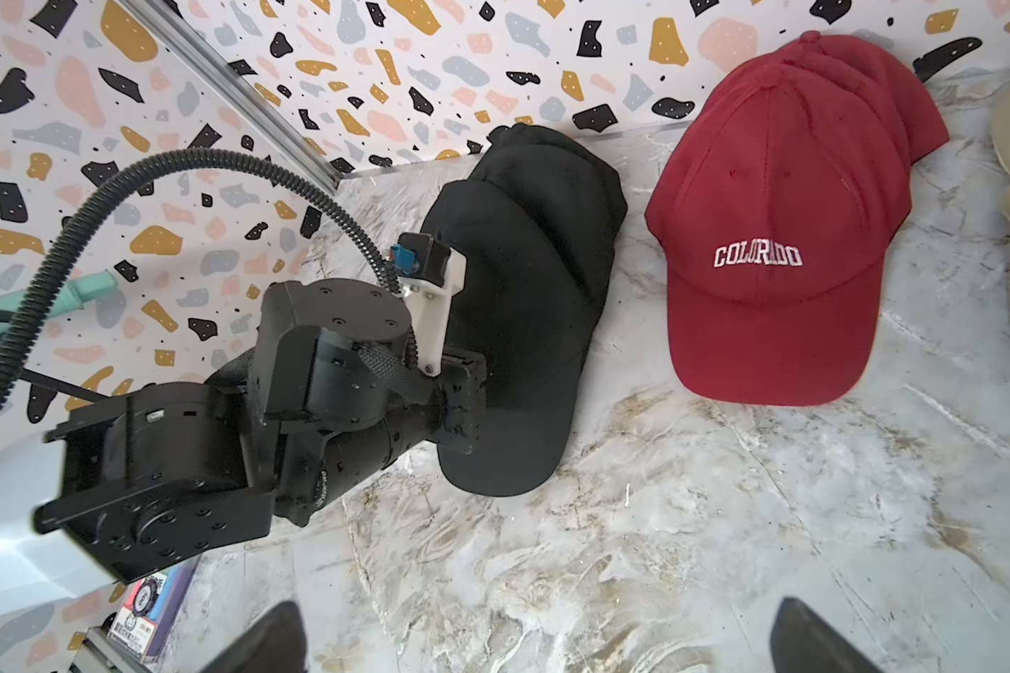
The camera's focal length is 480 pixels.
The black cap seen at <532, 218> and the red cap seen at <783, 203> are 223 millimetres apart.
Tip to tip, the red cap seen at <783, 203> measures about 310 millimetres.
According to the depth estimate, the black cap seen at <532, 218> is 473 millimetres from the camera.
